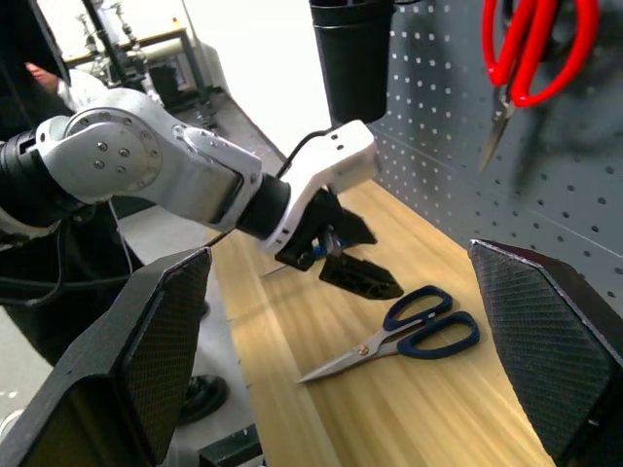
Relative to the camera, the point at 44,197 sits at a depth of 24.2 centimetres.
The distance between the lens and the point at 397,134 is 50.3 centimetres.
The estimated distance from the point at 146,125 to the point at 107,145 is 2.6 centimetres.
